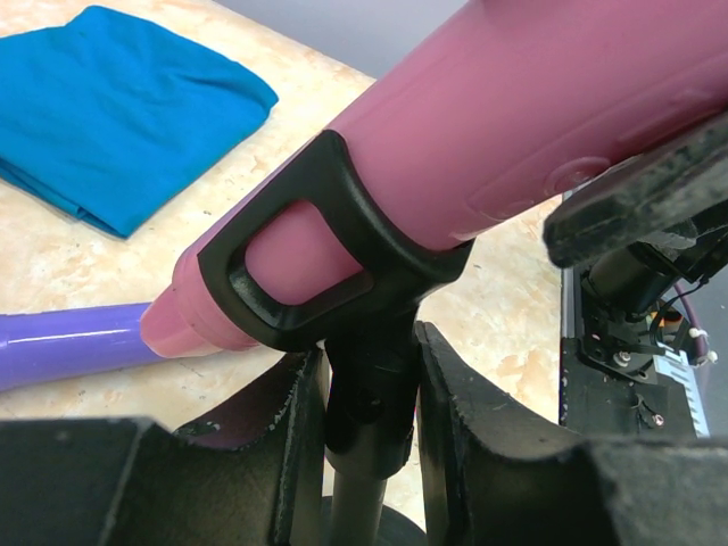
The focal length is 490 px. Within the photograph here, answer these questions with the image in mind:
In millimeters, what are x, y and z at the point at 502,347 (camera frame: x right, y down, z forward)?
(109, 59, 384)

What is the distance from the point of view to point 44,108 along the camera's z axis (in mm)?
369

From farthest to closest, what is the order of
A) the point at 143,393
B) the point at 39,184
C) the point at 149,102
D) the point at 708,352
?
the point at 708,352 → the point at 149,102 → the point at 39,184 → the point at 143,393

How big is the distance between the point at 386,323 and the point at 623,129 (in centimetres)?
6.5

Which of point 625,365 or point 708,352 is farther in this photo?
point 708,352

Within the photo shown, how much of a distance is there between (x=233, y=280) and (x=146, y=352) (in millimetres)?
189

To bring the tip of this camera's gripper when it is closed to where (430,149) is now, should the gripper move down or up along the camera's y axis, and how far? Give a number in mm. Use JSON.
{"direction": "up", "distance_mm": 38}

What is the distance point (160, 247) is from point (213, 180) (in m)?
0.090

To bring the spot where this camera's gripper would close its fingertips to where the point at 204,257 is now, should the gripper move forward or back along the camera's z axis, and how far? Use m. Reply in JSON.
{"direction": "back", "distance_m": 0.045}

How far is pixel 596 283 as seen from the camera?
1.462 feet

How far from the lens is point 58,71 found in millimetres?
409

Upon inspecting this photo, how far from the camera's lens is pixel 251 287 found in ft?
0.331

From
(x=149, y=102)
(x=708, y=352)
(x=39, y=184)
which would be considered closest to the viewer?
(x=39, y=184)

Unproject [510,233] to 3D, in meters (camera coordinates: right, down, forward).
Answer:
(0.151, -0.040, 0.503)

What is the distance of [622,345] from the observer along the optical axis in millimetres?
414

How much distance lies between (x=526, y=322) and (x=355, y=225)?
362mm

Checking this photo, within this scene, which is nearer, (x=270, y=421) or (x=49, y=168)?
(x=270, y=421)

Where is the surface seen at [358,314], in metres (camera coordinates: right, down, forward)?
(-0.001, 0.008, 0.095)

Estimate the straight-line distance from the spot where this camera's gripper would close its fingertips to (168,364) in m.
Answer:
0.183

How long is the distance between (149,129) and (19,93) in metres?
0.091

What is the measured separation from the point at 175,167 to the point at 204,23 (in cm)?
32.7

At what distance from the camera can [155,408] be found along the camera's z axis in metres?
0.266

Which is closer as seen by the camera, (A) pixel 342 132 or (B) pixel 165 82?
(A) pixel 342 132

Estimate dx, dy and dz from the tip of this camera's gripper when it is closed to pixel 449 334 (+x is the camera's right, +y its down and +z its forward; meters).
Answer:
(0.063, 0.028, 0.226)

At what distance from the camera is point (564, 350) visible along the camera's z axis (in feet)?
1.322

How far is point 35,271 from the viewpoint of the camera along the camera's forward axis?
0.983ft

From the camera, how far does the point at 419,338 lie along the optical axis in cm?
13.1
